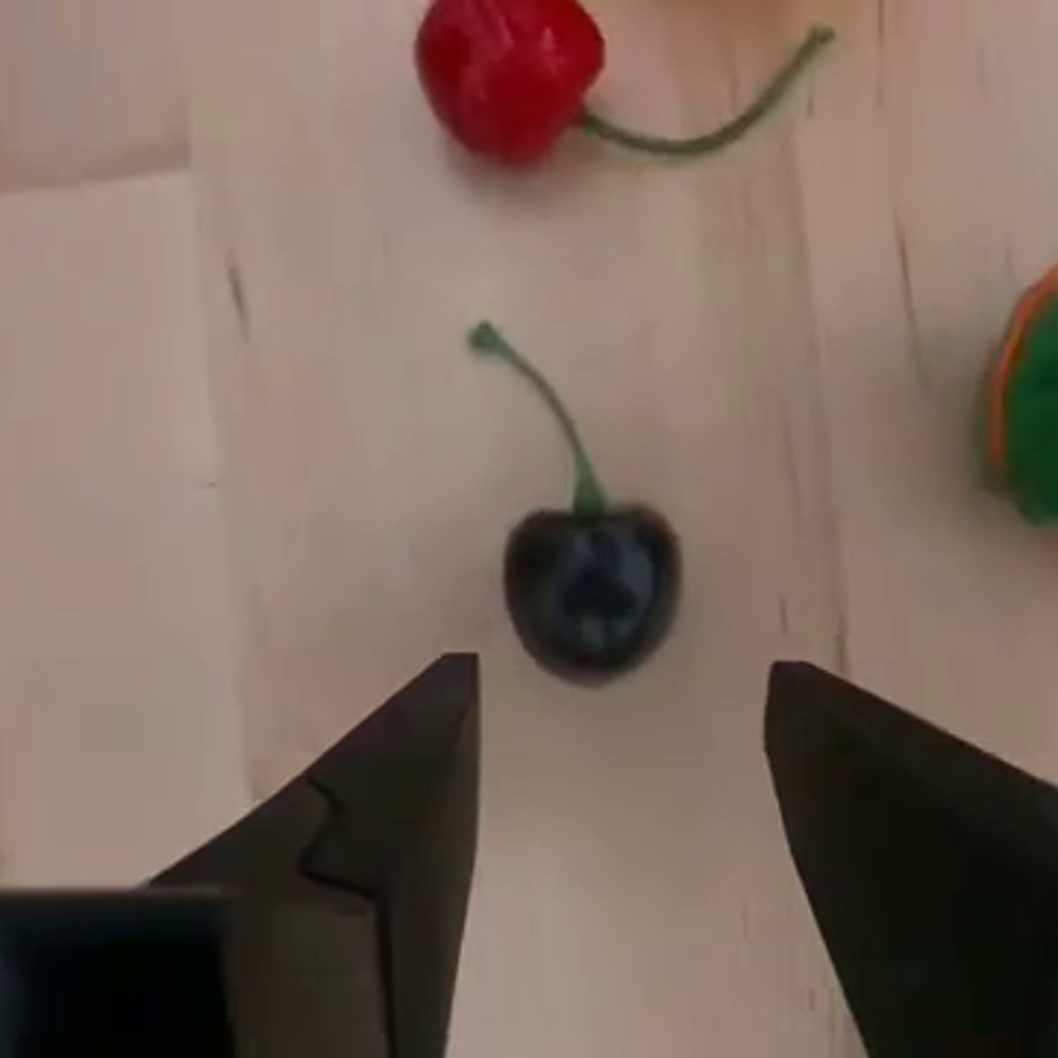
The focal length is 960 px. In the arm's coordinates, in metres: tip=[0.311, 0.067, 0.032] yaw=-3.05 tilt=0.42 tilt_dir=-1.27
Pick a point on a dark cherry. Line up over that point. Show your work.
Dark cherry: at (595, 556)
Where the gripper would land: (615, 681)
Offset right in the picture ≈ -0.004 m
Offset up in the picture ≈ 0.016 m
Picture right, in the arm's axes = (cos(yaw), sin(yaw)) = (cos(-3.05), sin(-3.05)) = (-0.996, -0.091)
Picture up, in the arm's axes = (-sin(yaw), cos(yaw)) = (0.091, -0.996)
Move = offset right × picture right + offset up × picture up = -0.004 × (-0.996, -0.091) + 0.016 × (0.091, -0.996) = (0.005, -0.016) m
Target = tip + move = (0.311, 0.067) + (0.005, -0.016) = (0.316, 0.051) m
Length of the move = √(0.005² + (-0.016)²) = 0.017 m
Lined up before the move (within 0.02 m)? 0.017 < 0.02, so yes
